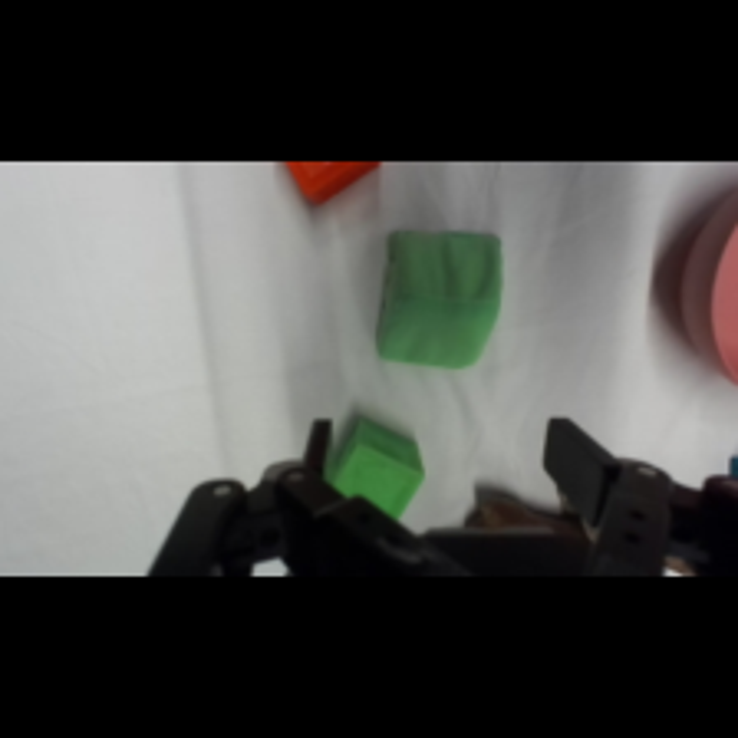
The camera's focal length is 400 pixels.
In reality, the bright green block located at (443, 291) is 7.6 centimetres wide.
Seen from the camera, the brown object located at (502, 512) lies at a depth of 31.8 centimetres.
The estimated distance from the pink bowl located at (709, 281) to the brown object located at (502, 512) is 21.0 centimetres.
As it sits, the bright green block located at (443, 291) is 4.2 centimetres tall.
